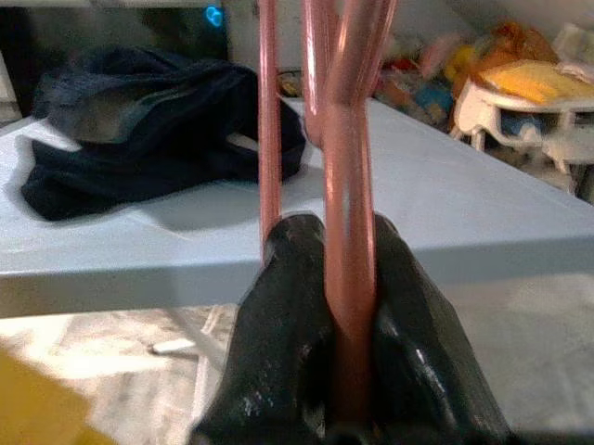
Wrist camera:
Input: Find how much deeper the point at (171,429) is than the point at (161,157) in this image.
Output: 57.5 centimetres
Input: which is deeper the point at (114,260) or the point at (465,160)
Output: the point at (465,160)
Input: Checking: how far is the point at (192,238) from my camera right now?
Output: 29.7 centimetres
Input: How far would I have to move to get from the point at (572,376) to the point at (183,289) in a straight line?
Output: 124.7 centimetres
